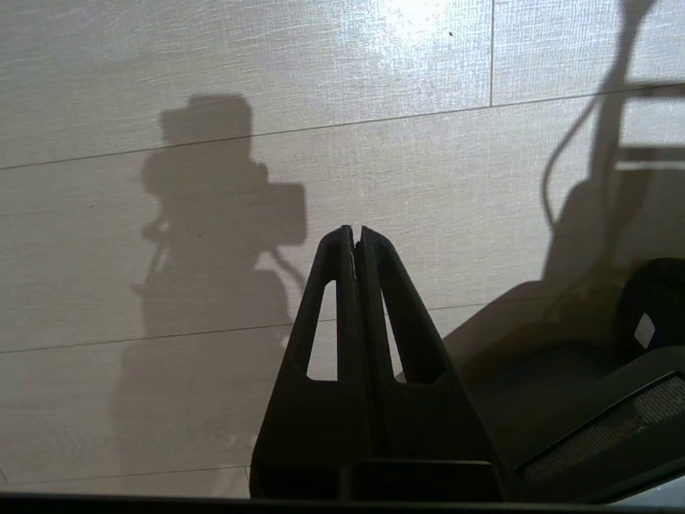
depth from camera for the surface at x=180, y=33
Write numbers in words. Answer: Thirty-eight centimetres
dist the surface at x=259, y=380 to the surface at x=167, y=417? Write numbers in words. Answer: Thirteen centimetres
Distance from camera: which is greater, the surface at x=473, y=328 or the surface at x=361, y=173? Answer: The surface at x=473, y=328
